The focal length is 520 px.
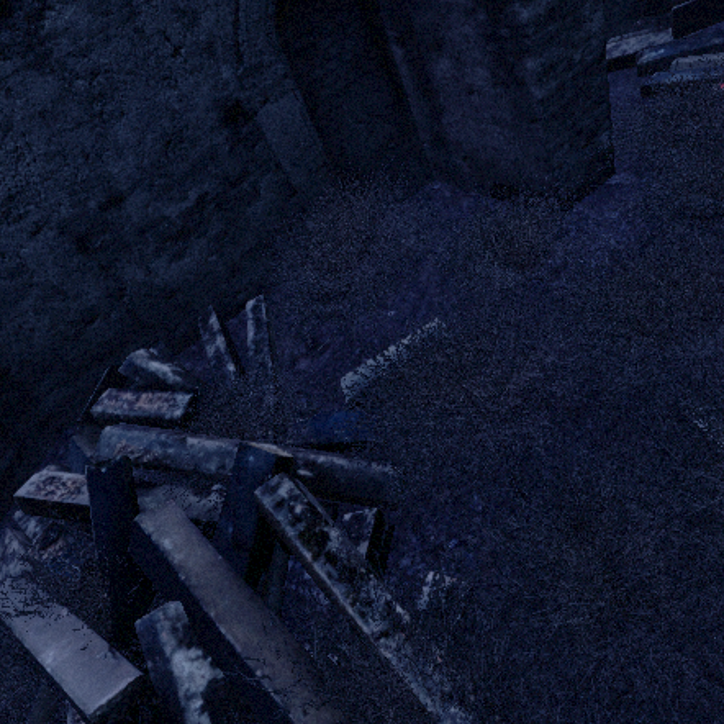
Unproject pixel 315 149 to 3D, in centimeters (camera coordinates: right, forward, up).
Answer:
(-37, 404, 169)

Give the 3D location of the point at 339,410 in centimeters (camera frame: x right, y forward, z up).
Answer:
(-12, 291, -26)

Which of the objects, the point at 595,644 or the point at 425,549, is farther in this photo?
the point at 425,549

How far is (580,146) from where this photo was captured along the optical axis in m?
3.42

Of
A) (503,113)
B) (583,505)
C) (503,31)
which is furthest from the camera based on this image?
(503,113)

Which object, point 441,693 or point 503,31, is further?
point 503,31

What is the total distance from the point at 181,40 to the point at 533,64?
2.23m

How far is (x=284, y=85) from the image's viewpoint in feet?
12.2

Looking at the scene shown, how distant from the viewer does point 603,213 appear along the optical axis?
328 cm

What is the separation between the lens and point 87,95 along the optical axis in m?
3.18

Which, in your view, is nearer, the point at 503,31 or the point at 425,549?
the point at 425,549

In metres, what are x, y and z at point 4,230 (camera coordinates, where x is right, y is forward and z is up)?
(-2.28, 3.30, 0.85)

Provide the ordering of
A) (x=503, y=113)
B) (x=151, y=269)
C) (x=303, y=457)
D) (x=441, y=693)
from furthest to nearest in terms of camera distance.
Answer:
(x=151, y=269) → (x=503, y=113) → (x=303, y=457) → (x=441, y=693)

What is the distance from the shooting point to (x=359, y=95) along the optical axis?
4009mm

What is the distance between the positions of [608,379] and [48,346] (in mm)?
3632

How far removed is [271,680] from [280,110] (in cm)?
353

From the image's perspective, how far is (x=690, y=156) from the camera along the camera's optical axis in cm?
300

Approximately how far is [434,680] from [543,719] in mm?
317

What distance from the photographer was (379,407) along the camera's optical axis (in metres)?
2.69

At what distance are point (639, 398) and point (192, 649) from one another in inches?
80.8

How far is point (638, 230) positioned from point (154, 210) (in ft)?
10.7

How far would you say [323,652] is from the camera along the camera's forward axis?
1.82 meters

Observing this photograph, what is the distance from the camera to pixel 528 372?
99.5 inches
